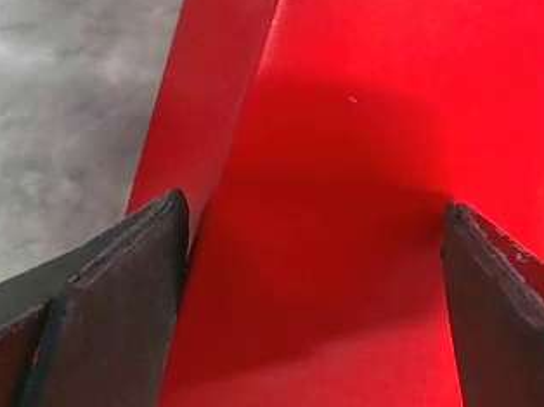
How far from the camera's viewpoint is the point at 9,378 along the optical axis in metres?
0.076

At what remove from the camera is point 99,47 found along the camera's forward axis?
18.2cm

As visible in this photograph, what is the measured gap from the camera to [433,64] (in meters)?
0.133

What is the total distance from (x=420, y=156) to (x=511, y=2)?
37 mm

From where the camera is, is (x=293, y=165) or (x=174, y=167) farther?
(x=174, y=167)

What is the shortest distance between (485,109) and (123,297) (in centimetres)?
8.2

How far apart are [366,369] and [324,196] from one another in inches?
1.67

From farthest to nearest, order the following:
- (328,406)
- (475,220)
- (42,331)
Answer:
(328,406) → (475,220) → (42,331)

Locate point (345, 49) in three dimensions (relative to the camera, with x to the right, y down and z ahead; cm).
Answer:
(1.4, -2.9, 12.6)

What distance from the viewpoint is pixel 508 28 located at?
0.135 m

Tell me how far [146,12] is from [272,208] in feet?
0.263

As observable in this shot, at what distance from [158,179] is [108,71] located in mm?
36

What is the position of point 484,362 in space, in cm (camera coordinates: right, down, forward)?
(3.4, 2.6, 11.0)

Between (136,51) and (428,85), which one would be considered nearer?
(428,85)

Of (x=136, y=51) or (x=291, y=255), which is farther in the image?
(x=136, y=51)

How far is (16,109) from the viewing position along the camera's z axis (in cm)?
18.0

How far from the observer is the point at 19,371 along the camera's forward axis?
7.9 cm

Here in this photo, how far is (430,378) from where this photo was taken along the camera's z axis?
0.158 metres

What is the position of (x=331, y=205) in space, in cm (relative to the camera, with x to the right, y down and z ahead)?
(1.2, 0.0, 13.6)

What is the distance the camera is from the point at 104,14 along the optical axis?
0.179 metres

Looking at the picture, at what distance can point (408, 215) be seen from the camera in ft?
0.466

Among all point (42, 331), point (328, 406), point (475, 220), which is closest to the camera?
point (42, 331)

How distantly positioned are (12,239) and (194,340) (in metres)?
0.080
